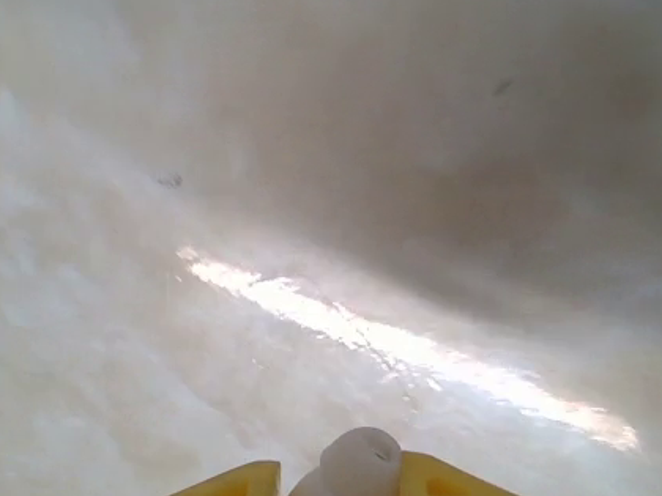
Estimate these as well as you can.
Prompt: Compare point column 141, row 238 with point column 535, row 14: which one is closer to the camera?
[A] point column 535, row 14 [B] point column 141, row 238
Response: [A]

Prompt: Need depth of point column 8, row 473 from the camera.
[A] 7.0 inches [B] 12.0 inches
Response: [A]

Prompt: Quick one: point column 426, row 7 nearer the lens than point column 153, row 271?
[A] No [B] Yes
Response: [B]

Prompt: depth of point column 563, row 399
[A] 8.9 inches [B] 5.1 inches
Response: [B]

Prompt: At what distance from the camera does point column 148, row 167 appear?
[A] 2.6 inches [B] 5.4 inches
Response: [B]

Prompt: Straight-line distance, point column 148, row 167 to point column 563, row 399?
[A] 2.3 inches [B] 4.0 inches
Response: [B]

